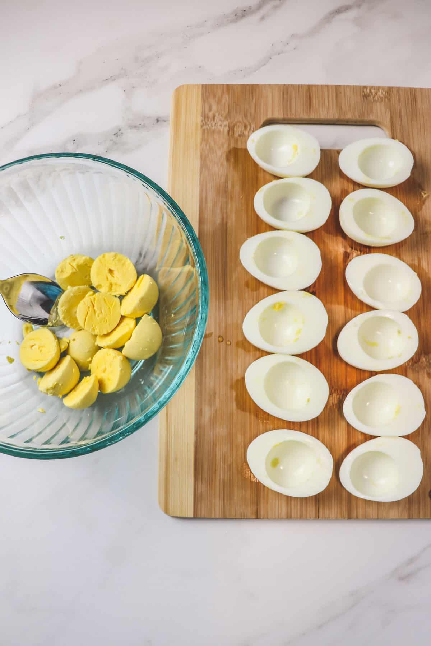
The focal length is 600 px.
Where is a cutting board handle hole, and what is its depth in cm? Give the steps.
Location: (334, 132)
Edge pixels: (262, 125), (389, 135)
Apparent span = √((389 − 262)² + (135 − 125)²) = 127 px
Real span ≈ 9.5 cm
Depth = focal length × real span / apparent span = 600 × 9.5 / 127 = 44.9 cm
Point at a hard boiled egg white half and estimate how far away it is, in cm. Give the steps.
Location: (290, 462)
Edge pixels: (248, 448), (331, 475)
Apparent span = √((331 − 248)² + (475 − 448)²) = 87 px
Real span ≈ 5.8 cm
Depth = focal length × real span / apparent span = 600 × 5.8 / 87 = 40.0 cm
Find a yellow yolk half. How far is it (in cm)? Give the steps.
Location: (143, 340)
Edge pixels: (131, 358), (156, 320)
Apparent span = √((156 − 131)² + (358 − 320)²) = 45 px
Real span ≈ 2.8 cm
Depth = focal length × real span / apparent span = 600 × 2.8 / 45 = 37.3 cm
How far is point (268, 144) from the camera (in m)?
0.429
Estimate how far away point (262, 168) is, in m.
0.429
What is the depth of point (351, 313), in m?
0.423
